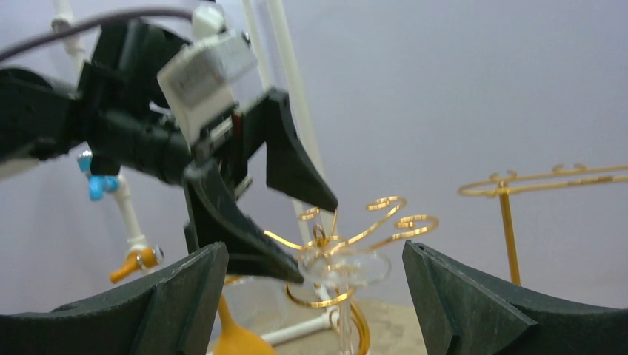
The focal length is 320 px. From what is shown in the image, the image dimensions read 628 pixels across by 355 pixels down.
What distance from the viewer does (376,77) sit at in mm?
707

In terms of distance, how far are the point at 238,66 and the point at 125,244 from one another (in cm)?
68.6

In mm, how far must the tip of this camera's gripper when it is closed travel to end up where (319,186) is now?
140

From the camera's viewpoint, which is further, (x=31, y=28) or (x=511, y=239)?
(x=31, y=28)

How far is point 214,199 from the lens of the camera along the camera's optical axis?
0.206m

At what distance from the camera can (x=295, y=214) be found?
36.99 inches

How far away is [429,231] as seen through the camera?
27.75 inches

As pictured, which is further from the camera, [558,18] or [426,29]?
[426,29]

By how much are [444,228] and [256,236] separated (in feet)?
1.805

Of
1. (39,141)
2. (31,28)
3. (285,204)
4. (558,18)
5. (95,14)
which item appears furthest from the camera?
(285,204)

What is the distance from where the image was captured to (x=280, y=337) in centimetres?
72.8

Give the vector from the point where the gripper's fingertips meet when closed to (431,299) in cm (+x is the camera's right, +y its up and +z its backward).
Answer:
(4.1, -1.5, 3.6)

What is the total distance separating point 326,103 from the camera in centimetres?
80.6

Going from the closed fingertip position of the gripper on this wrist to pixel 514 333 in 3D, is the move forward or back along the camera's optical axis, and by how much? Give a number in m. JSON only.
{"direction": "back", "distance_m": 0.083}

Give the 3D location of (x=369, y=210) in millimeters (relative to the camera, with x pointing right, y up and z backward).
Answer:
(121, -70, -794)

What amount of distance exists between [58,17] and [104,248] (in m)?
0.455

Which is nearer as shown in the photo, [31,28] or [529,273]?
[529,273]

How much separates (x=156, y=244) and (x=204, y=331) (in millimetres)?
749

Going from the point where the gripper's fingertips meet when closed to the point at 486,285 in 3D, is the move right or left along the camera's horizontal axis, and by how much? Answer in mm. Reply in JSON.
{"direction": "right", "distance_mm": 46}

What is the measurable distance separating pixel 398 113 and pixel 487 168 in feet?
0.695

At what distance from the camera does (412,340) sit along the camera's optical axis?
0.648 metres

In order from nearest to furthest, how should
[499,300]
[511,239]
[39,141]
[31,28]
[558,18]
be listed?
[499,300] → [39,141] → [511,239] → [558,18] → [31,28]

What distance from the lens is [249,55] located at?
0.206m

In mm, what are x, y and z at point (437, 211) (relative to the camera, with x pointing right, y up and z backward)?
(251, -64, -687)

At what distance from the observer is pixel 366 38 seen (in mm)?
703

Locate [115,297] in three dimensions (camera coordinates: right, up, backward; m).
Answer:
(-0.049, -0.028, -0.077)

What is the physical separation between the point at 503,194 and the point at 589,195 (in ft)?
0.823
